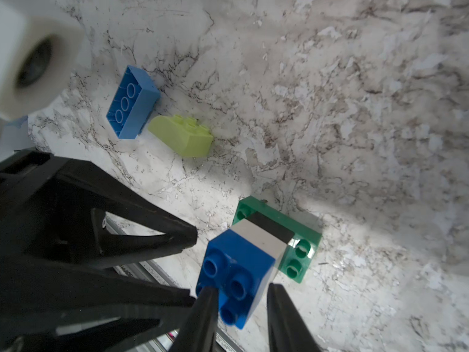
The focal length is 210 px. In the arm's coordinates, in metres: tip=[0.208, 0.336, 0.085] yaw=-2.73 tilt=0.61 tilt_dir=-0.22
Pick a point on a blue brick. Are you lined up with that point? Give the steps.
Blue brick: at (237, 263)
Where the gripper would land if lowered vertically: (238, 299)
Offset right in the image ≈ 0.001 m
Offset up in the image ≈ 0.017 m
Image right, in the arm's axes = (cos(yaw), sin(yaw)) = (cos(-2.73), sin(-2.73)) = (-0.916, -0.400)
Image up, in the arm's axes = (-sin(yaw), cos(yaw)) = (0.400, -0.916)
Move = offset right * image right + offset up * image up = 0.001 * (-0.916, -0.400) + 0.017 * (0.400, -0.916) = (0.006, -0.016) m
Target = tip + move = (0.208, 0.336) + (0.006, -0.016) = (0.214, 0.320) m
Distance to move = sqrt(0.006^2 + (-0.016)^2) = 0.017 m
Lined up (within 0.02 m)? 0.017 < 0.02, so yes
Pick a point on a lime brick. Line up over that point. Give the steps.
Lime brick: at (184, 139)
Where the gripper would land if lowered vertically: (238, 299)
Offset right in the image ≈ -0.076 m
Offset up in the image ≈ 0.073 m
Image right, in the arm's axes = (cos(yaw), sin(yaw)) = (cos(-2.73), sin(-2.73)) = (-0.916, -0.400)
Image up, in the arm's axes = (-sin(yaw), cos(yaw)) = (0.400, -0.916)
Move = offset right * image right + offset up * image up = -0.076 * (-0.916, -0.400) + 0.073 * (0.400, -0.916) = (0.099, -0.036) m
Target = tip + move = (0.208, 0.336) + (0.099, -0.036) = (0.307, 0.300) m
Distance to move = sqrt(0.099^2 + (-0.036)^2) = 0.105 m
Already lined up (within 0.02 m)? 0.105 >= 0.02, so no
